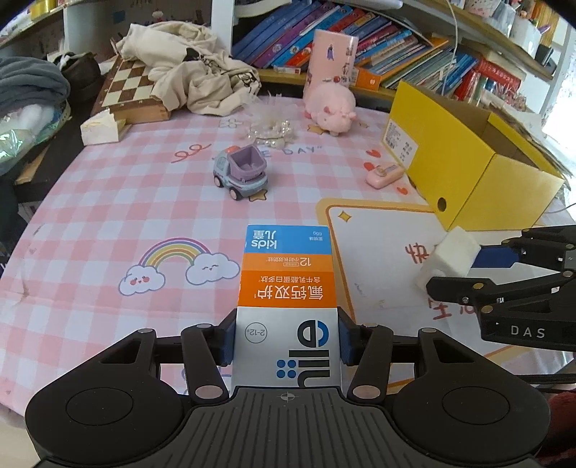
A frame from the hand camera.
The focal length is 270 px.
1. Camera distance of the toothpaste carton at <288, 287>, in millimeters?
137 mm
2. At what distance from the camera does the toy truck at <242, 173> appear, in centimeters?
25.4 cm
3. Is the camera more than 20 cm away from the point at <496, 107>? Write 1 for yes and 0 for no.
1
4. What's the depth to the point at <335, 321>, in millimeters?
127 mm
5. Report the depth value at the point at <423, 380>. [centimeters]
6.0 cm
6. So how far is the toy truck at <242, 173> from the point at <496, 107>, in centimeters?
69.4 cm
